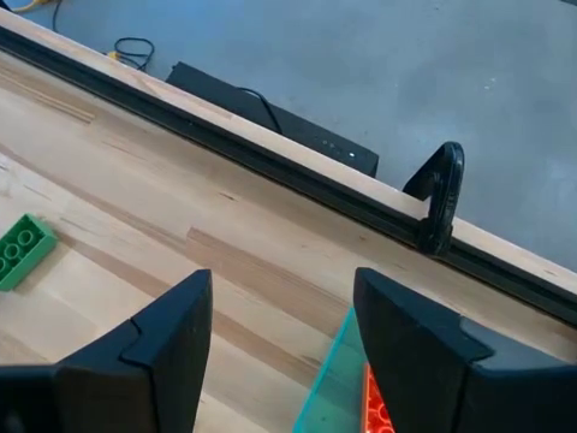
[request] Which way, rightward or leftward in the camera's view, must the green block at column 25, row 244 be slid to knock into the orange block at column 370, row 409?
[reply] Rightward.
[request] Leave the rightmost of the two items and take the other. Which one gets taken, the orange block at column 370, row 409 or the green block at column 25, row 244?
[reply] The green block.
